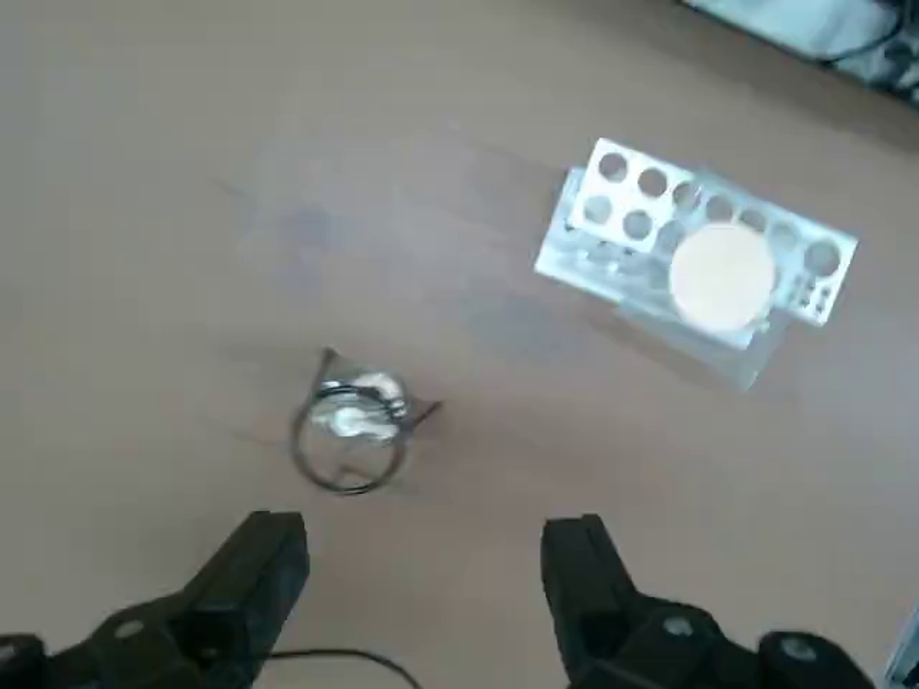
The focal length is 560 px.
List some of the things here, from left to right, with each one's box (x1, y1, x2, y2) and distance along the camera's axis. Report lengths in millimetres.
- black wire ring: [264, 647, 424, 689], 550 mm
- white round disc: [352, 372, 405, 400], 495 mm
- perforated metal plate: [534, 168, 770, 350], 518 mm
- perforated metal plate: [567, 139, 695, 253], 418 mm
- white round disc: [669, 222, 775, 332], 424 mm
- perforated metal plate: [676, 172, 857, 326], 430 mm

